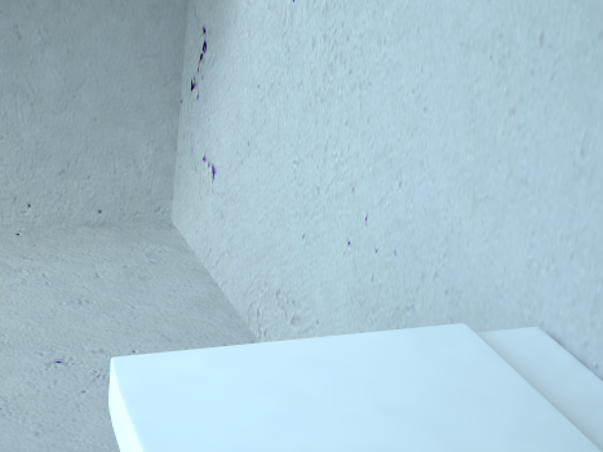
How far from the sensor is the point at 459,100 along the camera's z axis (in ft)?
4.15

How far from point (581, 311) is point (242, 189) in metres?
0.87

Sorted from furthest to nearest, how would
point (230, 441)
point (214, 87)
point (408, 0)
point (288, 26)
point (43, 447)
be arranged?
1. point (214, 87)
2. point (288, 26)
3. point (43, 447)
4. point (408, 0)
5. point (230, 441)

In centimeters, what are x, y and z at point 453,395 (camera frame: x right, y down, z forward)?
(13, 14, 99)

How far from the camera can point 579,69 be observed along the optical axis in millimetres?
1077

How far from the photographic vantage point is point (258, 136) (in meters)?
1.80

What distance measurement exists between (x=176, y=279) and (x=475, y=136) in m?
0.89

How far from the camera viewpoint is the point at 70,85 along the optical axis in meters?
2.05

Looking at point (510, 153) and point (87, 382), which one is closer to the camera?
point (510, 153)

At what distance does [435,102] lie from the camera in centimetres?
131

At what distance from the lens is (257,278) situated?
1.84 m

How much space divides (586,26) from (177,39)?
3.76ft

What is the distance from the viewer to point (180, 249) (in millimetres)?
2127

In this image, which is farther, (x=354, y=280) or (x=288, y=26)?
(x=288, y=26)

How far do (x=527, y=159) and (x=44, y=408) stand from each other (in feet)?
2.61

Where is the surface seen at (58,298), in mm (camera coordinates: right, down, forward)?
(-407, 122, 1893)

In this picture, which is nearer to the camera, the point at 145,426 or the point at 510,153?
the point at 145,426

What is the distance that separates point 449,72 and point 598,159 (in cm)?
26

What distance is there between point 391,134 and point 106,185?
0.89m

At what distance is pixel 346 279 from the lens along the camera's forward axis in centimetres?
154

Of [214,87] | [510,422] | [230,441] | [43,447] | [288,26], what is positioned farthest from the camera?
[214,87]

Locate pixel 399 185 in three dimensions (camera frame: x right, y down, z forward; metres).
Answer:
(0.12, -0.05, 1.39)

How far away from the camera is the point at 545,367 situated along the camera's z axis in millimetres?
1076
